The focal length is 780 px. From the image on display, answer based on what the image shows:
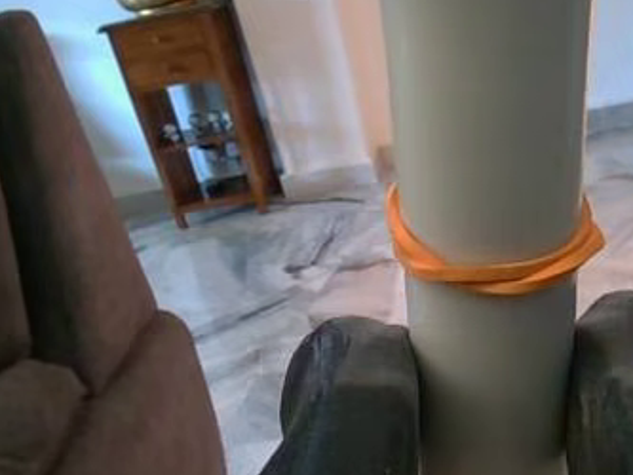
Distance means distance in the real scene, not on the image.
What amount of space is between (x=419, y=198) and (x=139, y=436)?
82.3 cm

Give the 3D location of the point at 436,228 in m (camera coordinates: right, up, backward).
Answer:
(0.012, 0.001, -0.080)

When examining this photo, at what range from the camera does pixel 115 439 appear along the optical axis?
0.82m

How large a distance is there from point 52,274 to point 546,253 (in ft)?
2.72

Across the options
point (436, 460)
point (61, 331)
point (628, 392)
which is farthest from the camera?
point (61, 331)

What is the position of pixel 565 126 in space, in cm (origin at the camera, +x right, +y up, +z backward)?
(2.4, 1.1, -7.3)

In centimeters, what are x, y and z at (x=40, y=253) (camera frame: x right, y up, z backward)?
(-28.0, -1.9, -85.0)

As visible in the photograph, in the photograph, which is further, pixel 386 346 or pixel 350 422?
pixel 386 346

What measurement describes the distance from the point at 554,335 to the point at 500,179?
0.02 meters

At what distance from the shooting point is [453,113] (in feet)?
0.24

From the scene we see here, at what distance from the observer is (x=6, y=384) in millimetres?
804

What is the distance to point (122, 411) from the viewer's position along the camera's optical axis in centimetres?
84.3

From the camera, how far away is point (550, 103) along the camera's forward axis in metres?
0.07

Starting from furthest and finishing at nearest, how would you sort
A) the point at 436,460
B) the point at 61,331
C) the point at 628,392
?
the point at 61,331 > the point at 436,460 > the point at 628,392

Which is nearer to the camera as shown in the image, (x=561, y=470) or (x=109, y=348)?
(x=561, y=470)

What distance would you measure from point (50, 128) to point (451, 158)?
2.822 ft

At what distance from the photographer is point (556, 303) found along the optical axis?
80mm

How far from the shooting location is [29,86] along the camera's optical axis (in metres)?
0.88

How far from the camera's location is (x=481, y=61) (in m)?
0.07

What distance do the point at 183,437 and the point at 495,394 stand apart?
88.2 cm

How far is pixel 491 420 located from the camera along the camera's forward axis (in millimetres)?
87

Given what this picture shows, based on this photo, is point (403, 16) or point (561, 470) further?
point (561, 470)
